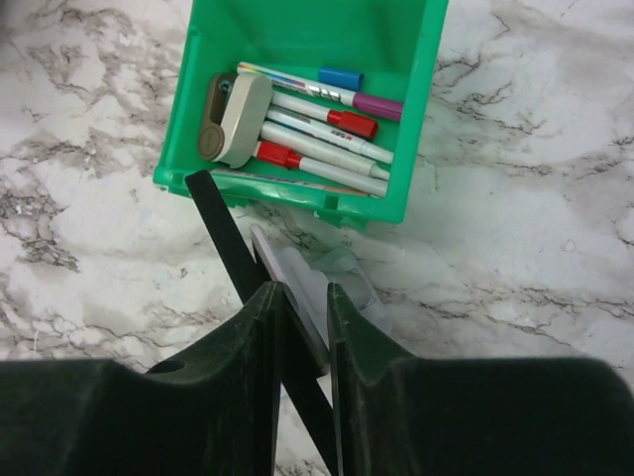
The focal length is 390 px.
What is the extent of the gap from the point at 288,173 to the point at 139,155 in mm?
136

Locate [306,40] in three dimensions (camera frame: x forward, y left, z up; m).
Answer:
(0.246, 0.009, 0.128)

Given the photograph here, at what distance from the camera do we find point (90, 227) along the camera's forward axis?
32.6 cm

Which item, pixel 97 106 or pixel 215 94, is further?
pixel 97 106

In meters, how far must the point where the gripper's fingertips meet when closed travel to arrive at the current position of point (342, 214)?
0.05

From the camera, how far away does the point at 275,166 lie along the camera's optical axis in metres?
0.28

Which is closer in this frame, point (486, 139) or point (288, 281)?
point (288, 281)

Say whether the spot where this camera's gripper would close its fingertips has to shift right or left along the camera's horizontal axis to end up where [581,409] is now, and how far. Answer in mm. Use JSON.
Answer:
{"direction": "right", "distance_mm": 26}

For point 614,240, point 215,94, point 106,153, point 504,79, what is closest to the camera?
point 614,240

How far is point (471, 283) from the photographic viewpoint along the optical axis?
24.2 centimetres

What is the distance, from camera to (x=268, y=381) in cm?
11.7

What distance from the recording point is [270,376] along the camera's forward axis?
12.1cm

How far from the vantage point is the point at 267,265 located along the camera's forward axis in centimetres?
15.1

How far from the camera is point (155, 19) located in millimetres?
324

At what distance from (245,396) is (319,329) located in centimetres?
5.6

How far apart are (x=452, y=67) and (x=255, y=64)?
0.14 m

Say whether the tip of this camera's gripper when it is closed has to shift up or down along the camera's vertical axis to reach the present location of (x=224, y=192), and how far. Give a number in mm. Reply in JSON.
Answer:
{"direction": "up", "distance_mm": 45}

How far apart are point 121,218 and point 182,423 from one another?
307mm

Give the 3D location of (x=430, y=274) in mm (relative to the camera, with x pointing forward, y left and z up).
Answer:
(249, -71, -21)

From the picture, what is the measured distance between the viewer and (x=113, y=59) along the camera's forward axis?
1.093 ft

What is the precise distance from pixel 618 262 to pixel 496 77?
133 mm

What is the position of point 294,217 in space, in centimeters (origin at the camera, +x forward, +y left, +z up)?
(27.7, 1.8, 1.6)

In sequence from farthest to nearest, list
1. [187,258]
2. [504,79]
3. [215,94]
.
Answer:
[187,258] > [215,94] > [504,79]

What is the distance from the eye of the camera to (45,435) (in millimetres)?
30

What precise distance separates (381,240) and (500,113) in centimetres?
11.0

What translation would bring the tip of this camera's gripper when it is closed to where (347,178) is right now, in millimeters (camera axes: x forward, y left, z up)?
(103, -23, 59)

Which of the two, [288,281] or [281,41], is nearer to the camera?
[288,281]
